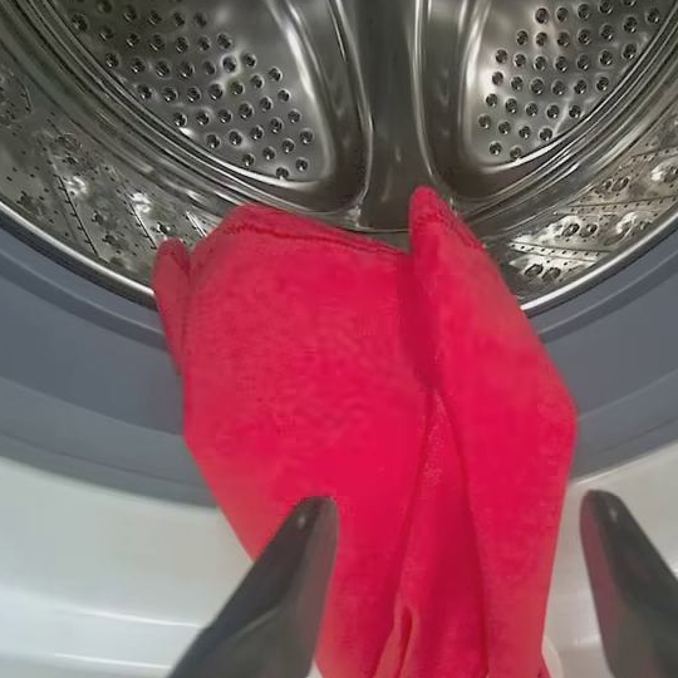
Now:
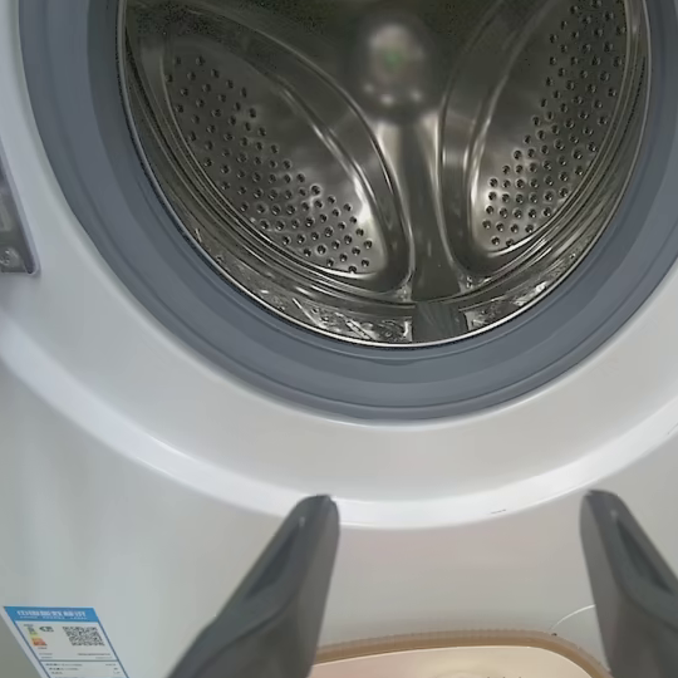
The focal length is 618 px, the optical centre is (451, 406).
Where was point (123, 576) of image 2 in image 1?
out of view
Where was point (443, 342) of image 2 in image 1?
hidden
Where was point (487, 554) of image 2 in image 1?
out of view
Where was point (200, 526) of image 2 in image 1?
out of view
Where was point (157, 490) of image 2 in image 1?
out of view
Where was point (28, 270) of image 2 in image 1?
out of view
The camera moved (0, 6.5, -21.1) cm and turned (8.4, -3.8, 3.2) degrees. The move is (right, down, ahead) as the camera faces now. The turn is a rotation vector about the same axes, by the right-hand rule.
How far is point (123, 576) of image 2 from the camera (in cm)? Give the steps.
Same point in image 1: out of view, so can't triangulate
Estimated depth ≈ 45.6 cm
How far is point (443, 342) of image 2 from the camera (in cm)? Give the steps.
Same point in image 1: hidden, so can't triangulate
Estimated depth ≈ 42.0 cm
